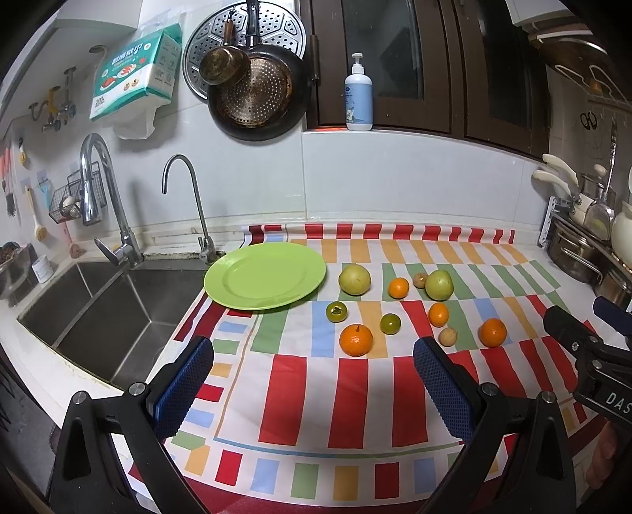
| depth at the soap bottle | 41.5 cm |
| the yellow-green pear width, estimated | 5.2 cm |
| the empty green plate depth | 43.7 cm |
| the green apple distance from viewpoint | 34.0 cm |
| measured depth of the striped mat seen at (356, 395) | 23.6 cm |
